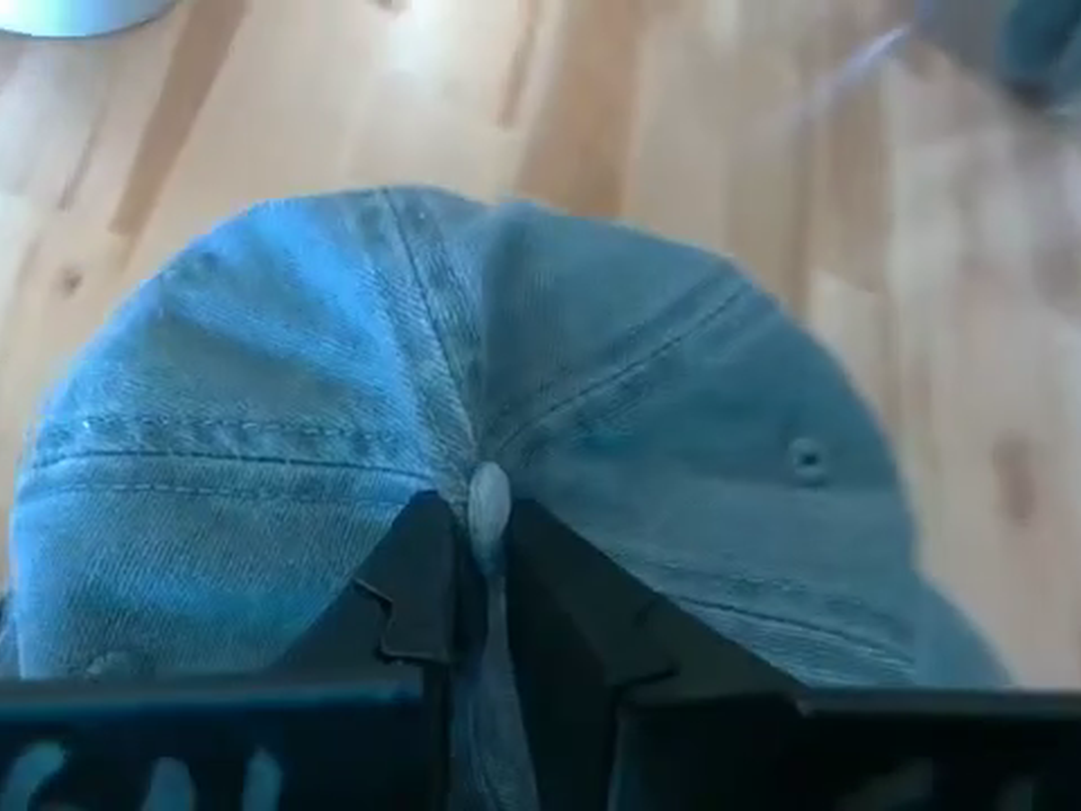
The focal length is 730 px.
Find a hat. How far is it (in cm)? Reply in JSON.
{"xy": [399, 341], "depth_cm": 11.1}
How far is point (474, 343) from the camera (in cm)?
11.3
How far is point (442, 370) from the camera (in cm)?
11.0
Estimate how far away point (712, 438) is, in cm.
12.5
